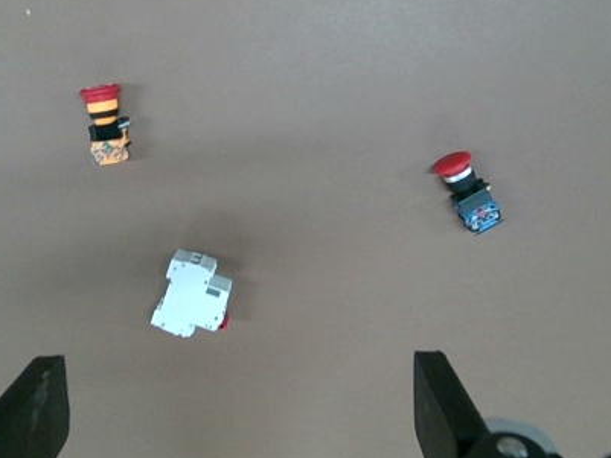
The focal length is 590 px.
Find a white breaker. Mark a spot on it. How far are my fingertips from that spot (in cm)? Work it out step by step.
Where the fingertips would meet: at (240, 364), depth ≈ 16.4 cm
White breaker: at (192, 295), depth ≈ 58.9 cm
Forward = object depth - fingertip depth = 58.9 - 16.4 = 42.5 cm
Right of the fingertips ≈ -7.5 cm
Down from the fingertips ≈ 8.6 cm
Distance = √(forward² + right² + down²) = √(42.5² + (-7.5)² + 8.6²) = 44.0 cm
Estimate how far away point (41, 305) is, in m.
0.633
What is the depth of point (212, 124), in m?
0.600
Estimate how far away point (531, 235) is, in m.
0.607
